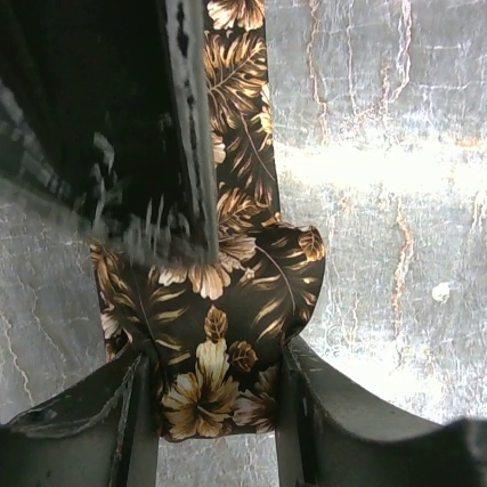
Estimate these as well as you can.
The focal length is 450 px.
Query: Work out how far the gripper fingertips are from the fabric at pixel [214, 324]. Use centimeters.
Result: 4.1 cm
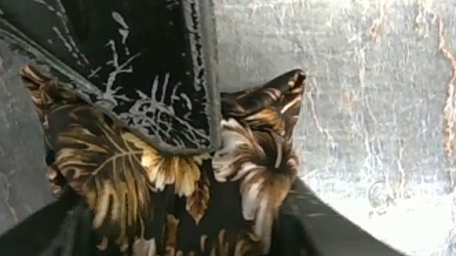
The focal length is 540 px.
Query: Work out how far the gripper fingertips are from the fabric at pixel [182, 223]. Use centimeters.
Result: 3.9 cm
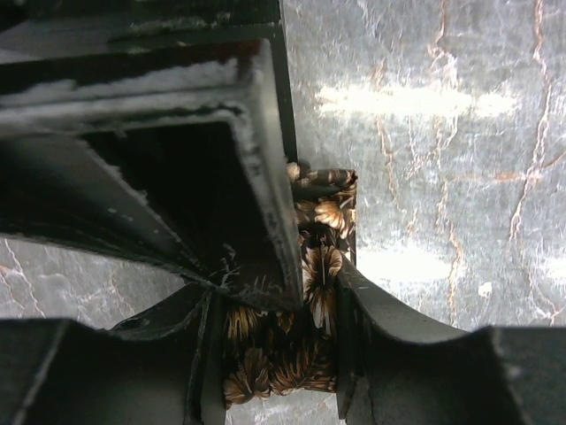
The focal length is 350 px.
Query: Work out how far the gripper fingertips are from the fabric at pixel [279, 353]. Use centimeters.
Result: 4.3 cm
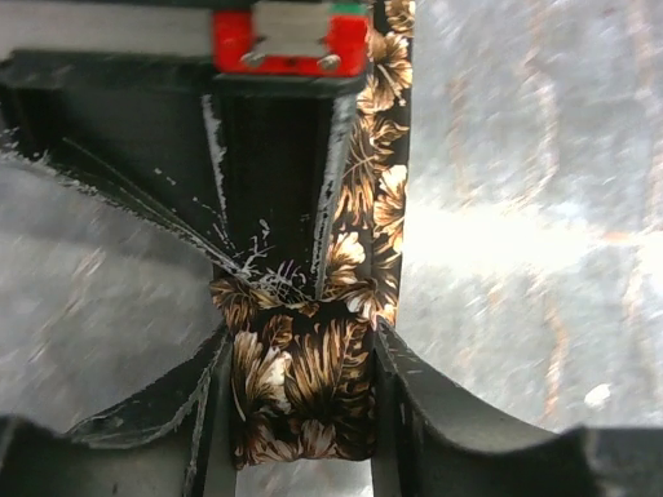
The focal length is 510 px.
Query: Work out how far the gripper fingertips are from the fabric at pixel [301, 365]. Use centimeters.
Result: 3.4 cm
